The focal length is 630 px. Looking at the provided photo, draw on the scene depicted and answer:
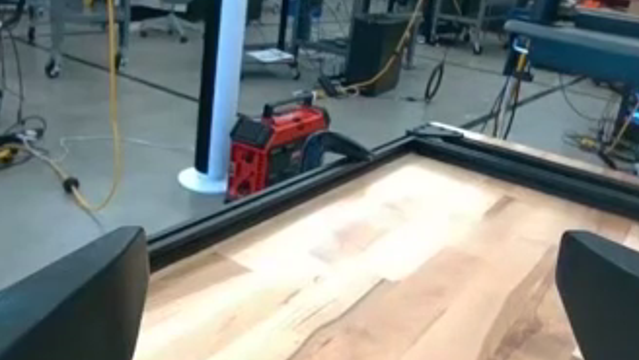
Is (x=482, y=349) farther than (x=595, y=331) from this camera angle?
Yes

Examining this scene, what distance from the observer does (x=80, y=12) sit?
4.538m

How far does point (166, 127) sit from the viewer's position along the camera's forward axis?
3.285 metres

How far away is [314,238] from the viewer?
562mm

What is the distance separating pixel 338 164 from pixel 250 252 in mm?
220

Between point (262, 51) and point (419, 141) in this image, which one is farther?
point (262, 51)

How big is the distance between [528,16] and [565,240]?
1.241 m

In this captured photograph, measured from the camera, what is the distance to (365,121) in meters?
3.634

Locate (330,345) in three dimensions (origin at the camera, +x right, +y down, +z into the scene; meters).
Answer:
(0.007, 0.109, 0.424)

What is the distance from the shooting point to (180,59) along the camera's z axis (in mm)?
4642

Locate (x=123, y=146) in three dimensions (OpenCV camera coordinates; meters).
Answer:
(-0.933, -0.159, 2.969)

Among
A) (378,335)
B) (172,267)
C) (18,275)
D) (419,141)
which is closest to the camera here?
(378,335)

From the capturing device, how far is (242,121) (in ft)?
8.106

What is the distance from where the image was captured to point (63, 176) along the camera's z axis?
256.0 centimetres

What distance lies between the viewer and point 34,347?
68 millimetres

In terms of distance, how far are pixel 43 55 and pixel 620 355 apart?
4206 mm

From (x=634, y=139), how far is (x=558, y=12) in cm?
262.2

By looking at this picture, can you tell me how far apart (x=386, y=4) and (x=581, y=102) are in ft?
5.401

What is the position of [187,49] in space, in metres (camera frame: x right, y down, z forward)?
(-1.041, -1.033, 4.910)

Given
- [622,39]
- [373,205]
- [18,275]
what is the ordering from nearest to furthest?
[373,205], [622,39], [18,275]

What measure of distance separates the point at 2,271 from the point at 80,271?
2033 mm

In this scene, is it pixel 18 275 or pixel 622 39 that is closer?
pixel 622 39

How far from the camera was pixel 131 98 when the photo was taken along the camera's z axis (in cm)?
367.2
